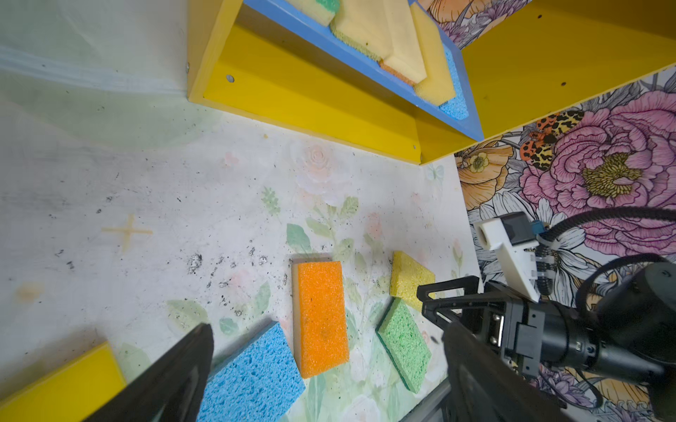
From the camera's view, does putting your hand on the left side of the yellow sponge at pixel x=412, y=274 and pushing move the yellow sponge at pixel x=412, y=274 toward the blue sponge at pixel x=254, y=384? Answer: no
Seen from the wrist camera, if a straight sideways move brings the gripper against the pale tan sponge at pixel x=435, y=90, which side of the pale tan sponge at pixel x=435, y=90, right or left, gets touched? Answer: left
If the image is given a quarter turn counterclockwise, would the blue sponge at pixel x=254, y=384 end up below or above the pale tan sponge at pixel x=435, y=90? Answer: below
